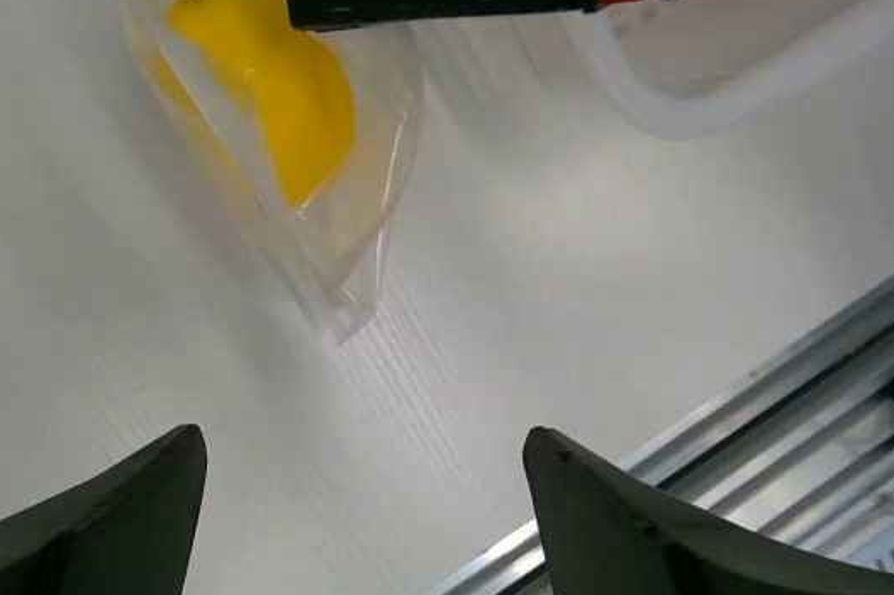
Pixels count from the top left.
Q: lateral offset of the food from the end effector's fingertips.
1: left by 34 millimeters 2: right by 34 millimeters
1: left by 34 millimeters

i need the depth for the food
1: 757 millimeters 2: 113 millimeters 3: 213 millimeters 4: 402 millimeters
3: 213 millimeters

